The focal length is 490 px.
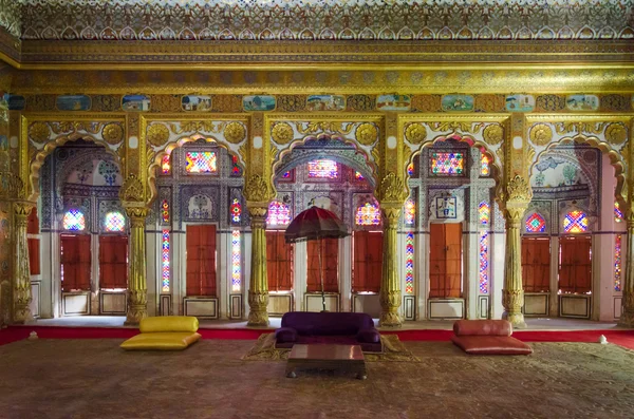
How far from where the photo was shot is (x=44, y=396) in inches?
267

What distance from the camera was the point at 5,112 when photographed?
1218 centimetres

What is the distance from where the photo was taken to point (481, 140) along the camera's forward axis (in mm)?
12188

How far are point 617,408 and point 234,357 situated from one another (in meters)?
6.08

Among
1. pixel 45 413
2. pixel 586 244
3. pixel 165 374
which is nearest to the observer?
pixel 45 413

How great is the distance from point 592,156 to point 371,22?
7321 millimetres

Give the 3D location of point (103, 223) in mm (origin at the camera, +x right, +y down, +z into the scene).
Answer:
(-6430, 413, 14844)

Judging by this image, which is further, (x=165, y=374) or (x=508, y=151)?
(x=508, y=151)

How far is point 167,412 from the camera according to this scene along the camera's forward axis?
20.4 ft

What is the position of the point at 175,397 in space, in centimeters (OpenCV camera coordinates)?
(-194, 258, 679)

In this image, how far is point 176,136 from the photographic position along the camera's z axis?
12.3 m

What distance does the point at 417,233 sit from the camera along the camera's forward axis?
14320 millimetres

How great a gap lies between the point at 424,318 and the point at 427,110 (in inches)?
235

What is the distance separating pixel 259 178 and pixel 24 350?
6.07m

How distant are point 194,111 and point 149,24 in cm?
223

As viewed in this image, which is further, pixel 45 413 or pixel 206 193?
pixel 206 193

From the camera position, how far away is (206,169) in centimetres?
1450

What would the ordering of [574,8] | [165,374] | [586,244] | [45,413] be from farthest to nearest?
[586,244] > [574,8] > [165,374] > [45,413]

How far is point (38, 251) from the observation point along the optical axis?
1375cm

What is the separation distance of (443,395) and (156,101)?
31.1 feet

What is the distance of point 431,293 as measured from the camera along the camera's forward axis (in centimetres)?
1434

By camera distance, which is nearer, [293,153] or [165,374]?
[165,374]

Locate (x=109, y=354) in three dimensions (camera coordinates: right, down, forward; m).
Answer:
(-3.92, 2.74, 9.34)
